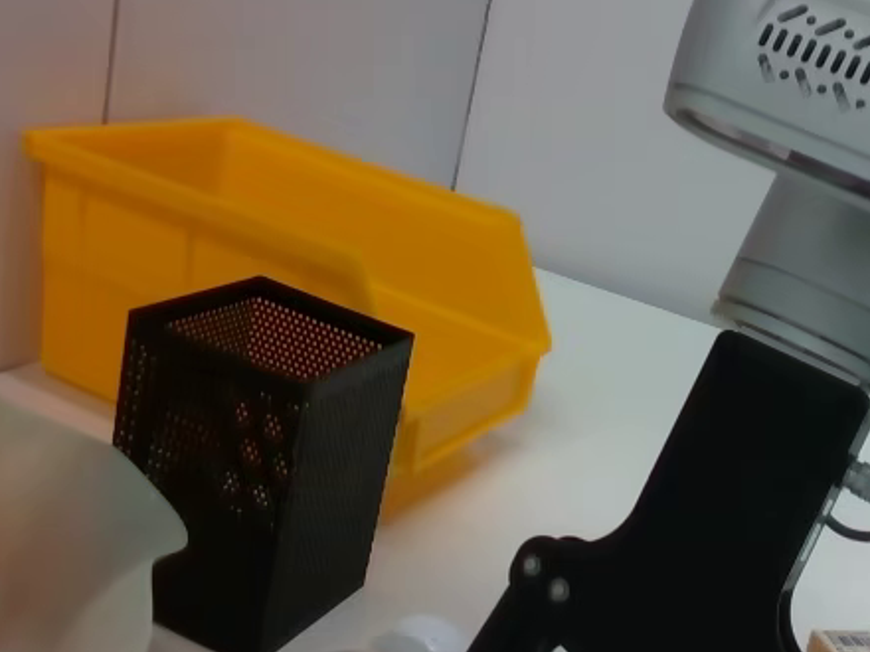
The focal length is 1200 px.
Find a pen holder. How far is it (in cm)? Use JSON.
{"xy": [261, 390], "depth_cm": 38.9}
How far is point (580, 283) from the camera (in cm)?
96.8
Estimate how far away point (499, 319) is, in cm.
61.8
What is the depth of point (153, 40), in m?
0.61
